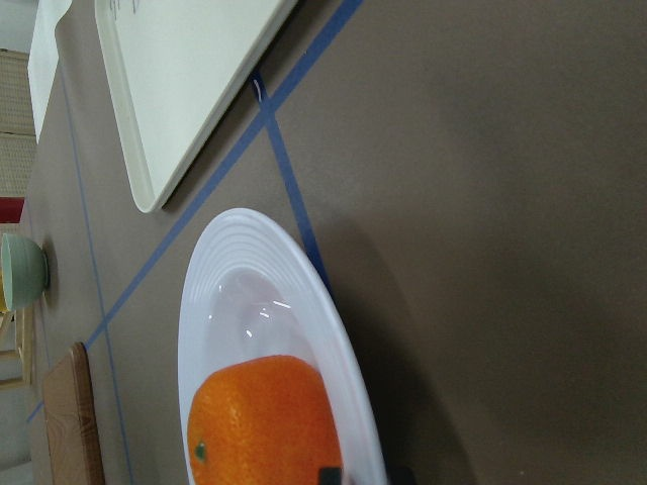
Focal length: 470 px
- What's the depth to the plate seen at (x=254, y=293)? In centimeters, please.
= 24.6
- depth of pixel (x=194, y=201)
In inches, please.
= 13.6
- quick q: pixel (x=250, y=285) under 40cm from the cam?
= Yes.
